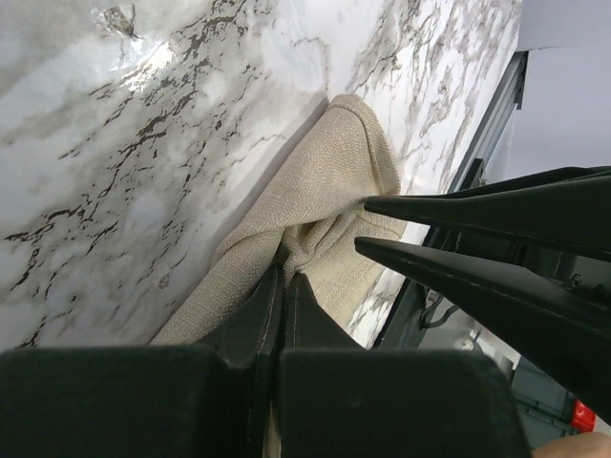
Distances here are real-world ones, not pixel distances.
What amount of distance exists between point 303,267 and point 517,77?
22.15 inches

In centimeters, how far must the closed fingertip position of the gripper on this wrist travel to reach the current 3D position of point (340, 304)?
3.6

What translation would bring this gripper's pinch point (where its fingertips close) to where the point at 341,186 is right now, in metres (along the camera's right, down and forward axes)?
(0.020, -0.038, 0.003)

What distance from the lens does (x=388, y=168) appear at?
169mm

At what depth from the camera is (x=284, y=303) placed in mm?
107

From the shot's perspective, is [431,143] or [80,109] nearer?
[80,109]

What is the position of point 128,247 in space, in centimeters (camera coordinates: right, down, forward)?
(-4.9, 0.4, 10.2)

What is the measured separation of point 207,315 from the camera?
0.388 feet

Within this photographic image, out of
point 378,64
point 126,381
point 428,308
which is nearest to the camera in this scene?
point 126,381

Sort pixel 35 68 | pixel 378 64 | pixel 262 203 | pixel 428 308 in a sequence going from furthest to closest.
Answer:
pixel 428 308 → pixel 378 64 → pixel 262 203 → pixel 35 68

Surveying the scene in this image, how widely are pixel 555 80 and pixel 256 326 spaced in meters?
0.633

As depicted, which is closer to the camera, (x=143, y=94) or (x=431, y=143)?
(x=143, y=94)

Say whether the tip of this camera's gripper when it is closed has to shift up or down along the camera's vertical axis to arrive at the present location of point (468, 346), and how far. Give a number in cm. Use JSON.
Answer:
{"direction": "down", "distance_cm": 23.5}

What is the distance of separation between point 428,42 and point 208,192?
0.648 ft

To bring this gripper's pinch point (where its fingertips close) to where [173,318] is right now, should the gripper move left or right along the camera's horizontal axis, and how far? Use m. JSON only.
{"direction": "left", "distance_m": 0.036}

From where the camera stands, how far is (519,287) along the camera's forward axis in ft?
0.323

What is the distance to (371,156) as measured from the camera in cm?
16.4

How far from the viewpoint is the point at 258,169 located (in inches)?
5.41

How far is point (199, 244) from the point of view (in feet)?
0.402

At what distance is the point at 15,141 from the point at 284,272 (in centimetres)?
8.8

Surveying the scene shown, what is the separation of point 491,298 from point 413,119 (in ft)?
0.593

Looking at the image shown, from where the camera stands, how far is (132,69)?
0.297ft

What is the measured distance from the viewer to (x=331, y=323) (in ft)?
0.294

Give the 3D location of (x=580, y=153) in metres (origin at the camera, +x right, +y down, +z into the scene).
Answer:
(0.435, -0.128, 0.589)

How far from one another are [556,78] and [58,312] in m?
0.660

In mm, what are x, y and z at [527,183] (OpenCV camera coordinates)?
(78, -18, 132)

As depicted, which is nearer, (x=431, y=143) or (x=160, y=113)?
(x=160, y=113)
